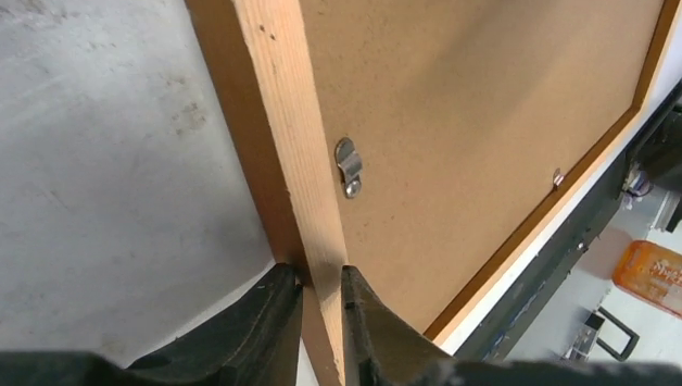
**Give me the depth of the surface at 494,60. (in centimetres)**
19.9 centimetres.

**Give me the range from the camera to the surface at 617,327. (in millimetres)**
About 2164 millimetres from the camera.

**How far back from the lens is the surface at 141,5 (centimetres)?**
About 9.5 centimetres from the camera.

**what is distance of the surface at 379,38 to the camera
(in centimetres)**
It's 14.4 centimetres away.

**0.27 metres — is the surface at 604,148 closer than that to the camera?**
no

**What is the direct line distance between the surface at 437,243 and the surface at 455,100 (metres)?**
Close to 0.074 metres.

